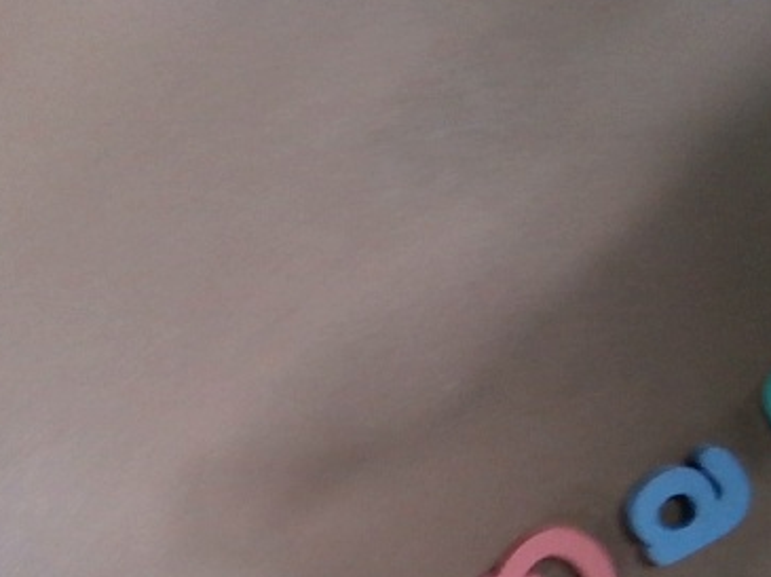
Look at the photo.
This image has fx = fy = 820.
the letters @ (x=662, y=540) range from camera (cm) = 22
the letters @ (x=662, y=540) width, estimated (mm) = 24
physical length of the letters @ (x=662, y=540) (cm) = 4
